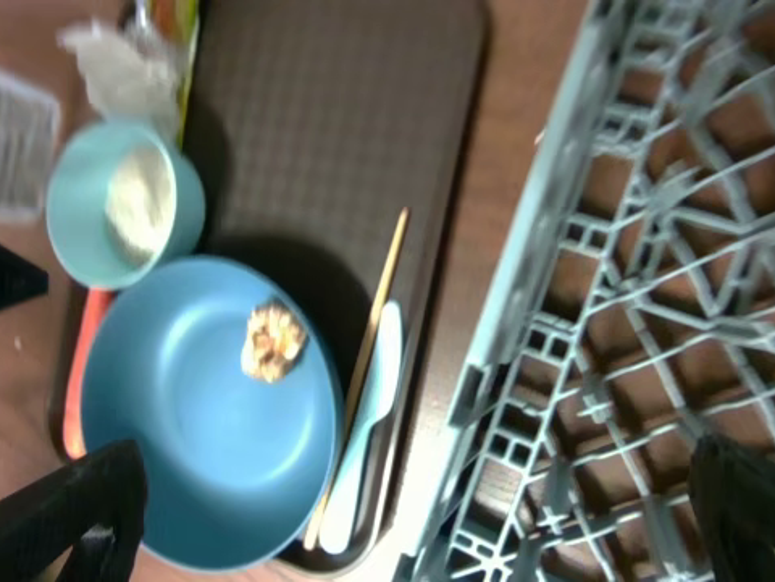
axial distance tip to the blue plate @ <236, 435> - 23 centimeters.
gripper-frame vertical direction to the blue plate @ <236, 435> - Down.
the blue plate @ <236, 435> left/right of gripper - Left.
